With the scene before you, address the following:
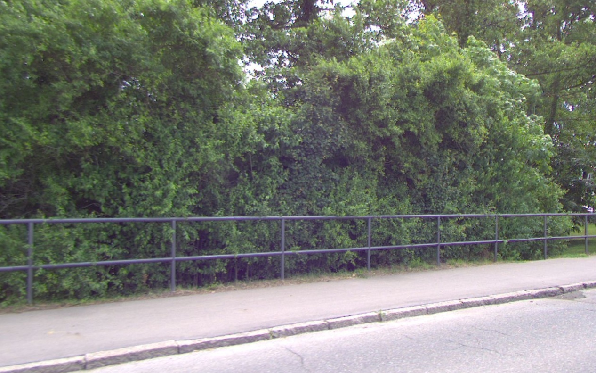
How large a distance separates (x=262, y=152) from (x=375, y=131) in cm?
244

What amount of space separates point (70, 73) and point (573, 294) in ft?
28.1

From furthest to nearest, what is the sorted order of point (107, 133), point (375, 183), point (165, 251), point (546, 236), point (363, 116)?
point (546, 236)
point (375, 183)
point (363, 116)
point (165, 251)
point (107, 133)

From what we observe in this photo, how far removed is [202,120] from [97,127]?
1716 mm

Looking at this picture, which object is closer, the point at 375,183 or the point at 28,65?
the point at 28,65

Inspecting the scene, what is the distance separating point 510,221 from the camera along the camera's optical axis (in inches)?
452

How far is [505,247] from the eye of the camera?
11574 millimetres

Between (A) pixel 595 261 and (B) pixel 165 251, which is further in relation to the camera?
(A) pixel 595 261

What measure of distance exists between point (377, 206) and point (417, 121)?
6.37ft

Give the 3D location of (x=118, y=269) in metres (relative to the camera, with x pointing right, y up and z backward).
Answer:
(-2.78, -1.23, -7.29)

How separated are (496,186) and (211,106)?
7.56 m

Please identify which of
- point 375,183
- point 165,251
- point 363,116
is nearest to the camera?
point 165,251

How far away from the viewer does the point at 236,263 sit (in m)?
8.91

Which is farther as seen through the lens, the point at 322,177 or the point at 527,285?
the point at 322,177

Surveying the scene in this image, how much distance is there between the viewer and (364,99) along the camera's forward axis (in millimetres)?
9453

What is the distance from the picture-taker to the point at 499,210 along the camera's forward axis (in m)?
11.2

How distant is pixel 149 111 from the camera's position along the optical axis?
788 cm

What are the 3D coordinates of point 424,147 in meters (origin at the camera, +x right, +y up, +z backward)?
(2.86, 0.84, -10.40)

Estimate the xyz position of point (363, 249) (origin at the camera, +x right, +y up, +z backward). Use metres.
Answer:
(1.38, -1.26, -9.71)

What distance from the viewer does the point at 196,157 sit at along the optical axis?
25.2ft

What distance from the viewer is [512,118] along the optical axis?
459 inches

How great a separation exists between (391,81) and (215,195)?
16.8ft

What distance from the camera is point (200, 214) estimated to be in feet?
24.7
